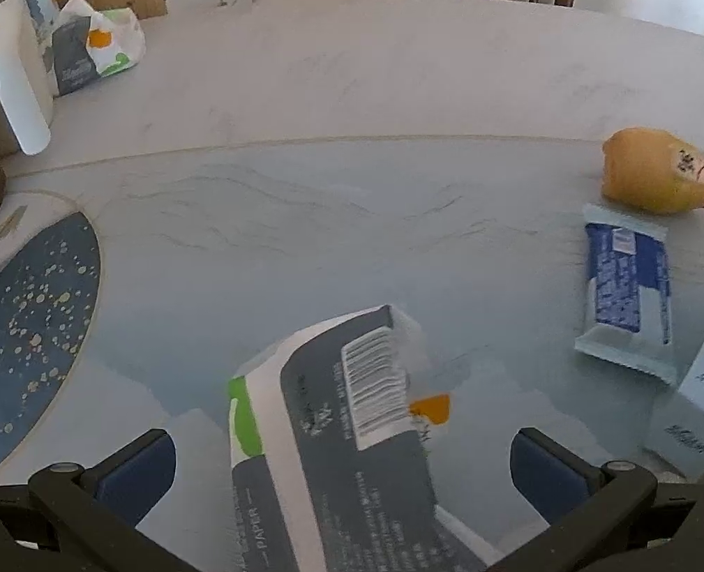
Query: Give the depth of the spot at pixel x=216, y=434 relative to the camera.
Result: Close to 0.193 metres.
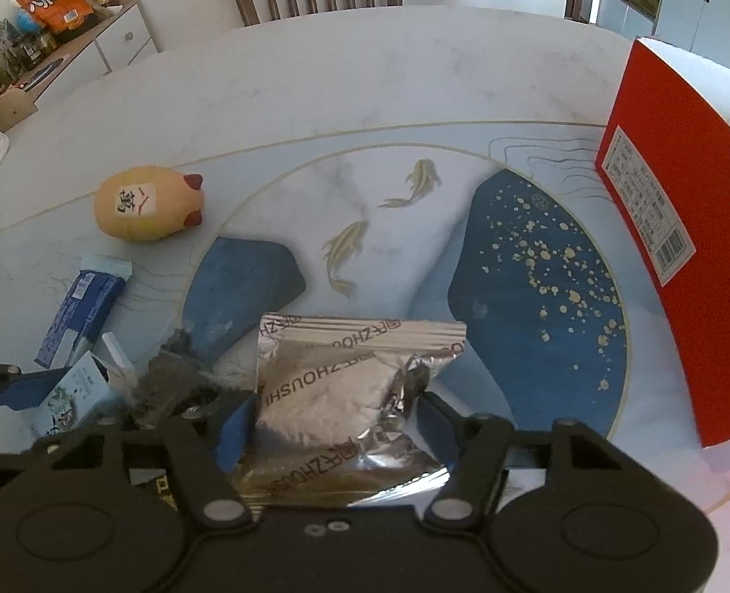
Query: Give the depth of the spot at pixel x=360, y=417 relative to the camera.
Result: Close to 0.115 metres.
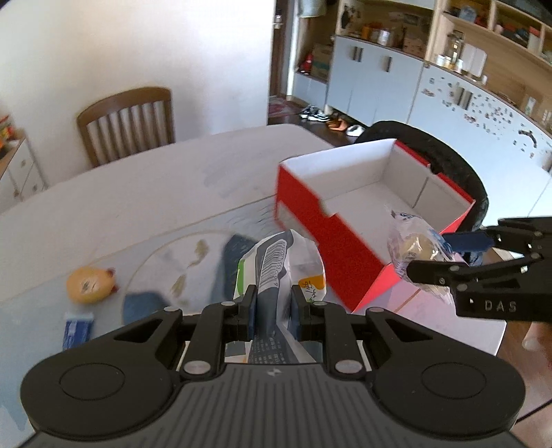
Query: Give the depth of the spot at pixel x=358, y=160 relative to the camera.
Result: Close to 0.439 metres.
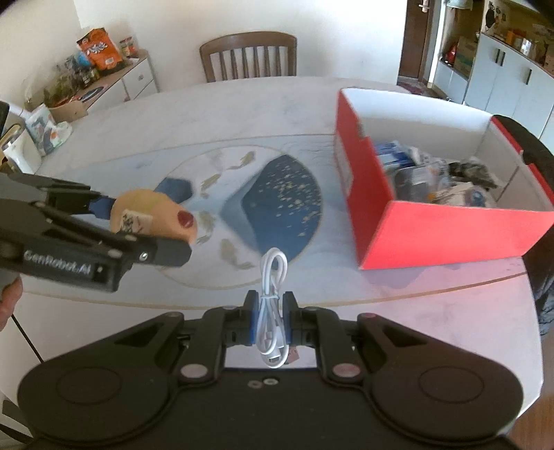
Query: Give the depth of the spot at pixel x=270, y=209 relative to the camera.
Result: Close to 0.320 metres.
